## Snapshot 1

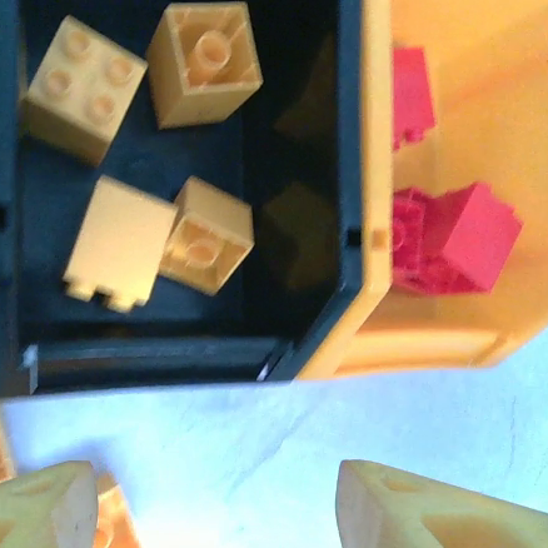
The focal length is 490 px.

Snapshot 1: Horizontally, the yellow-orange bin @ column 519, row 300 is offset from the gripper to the right.
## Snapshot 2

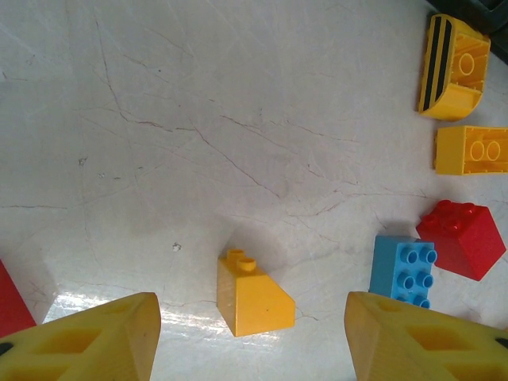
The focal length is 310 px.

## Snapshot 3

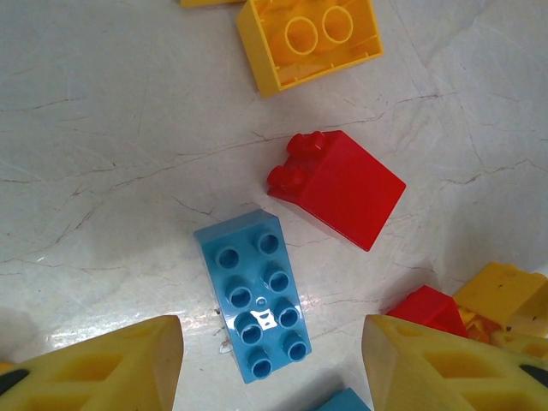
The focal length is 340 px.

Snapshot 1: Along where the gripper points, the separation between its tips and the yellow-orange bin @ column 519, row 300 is 13.9 centimetres.
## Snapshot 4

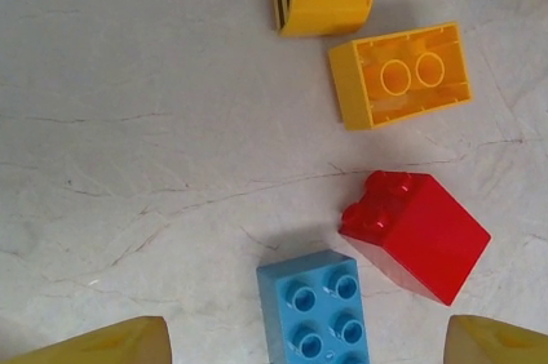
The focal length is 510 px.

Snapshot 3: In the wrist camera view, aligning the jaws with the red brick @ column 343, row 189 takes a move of 2.6 centimetres to the right and 2.4 centimetres up.
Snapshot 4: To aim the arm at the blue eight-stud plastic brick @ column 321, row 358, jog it 0.6 centimetres to the right and 6.8 centimetres down.
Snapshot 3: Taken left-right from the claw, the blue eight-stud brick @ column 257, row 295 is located 0.5 centimetres to the left.
